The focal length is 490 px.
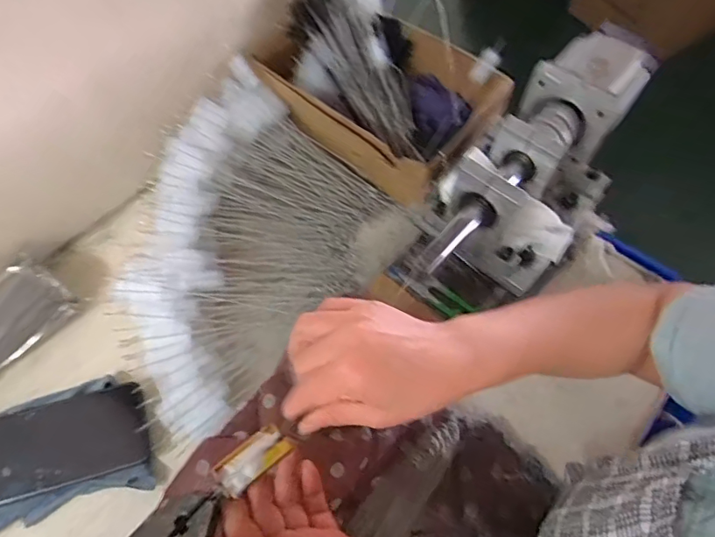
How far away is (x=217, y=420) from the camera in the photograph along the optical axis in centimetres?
45.7

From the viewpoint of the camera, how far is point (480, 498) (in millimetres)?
448

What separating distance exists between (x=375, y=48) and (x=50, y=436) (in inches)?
21.99

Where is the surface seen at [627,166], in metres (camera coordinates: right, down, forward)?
(0.943, -0.357, 1.724)

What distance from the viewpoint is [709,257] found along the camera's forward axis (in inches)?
70.43

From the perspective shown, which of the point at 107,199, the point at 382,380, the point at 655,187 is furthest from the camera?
the point at 655,187

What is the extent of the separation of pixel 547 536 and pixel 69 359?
0.485m

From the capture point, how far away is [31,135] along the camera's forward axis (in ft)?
1.636

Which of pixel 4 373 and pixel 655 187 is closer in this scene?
pixel 4 373

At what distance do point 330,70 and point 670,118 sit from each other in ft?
5.203

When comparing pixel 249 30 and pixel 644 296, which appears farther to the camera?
pixel 249 30

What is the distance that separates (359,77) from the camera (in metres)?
0.614

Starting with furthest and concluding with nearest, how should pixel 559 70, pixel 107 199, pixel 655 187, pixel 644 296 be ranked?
pixel 655 187
pixel 107 199
pixel 559 70
pixel 644 296

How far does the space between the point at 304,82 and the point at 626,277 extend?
0.468 meters

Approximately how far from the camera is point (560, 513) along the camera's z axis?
322 mm

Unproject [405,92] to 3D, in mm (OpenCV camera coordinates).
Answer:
(62, -227, 637)

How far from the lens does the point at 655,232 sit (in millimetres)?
1779

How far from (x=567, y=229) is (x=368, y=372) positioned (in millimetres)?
286

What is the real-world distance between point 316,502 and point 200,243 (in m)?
0.305

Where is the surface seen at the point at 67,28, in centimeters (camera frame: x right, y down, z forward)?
(-27.5, -22.8, 47.0)

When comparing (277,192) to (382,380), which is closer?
(382,380)

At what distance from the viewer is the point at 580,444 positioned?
48.5cm

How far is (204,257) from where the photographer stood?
516 mm
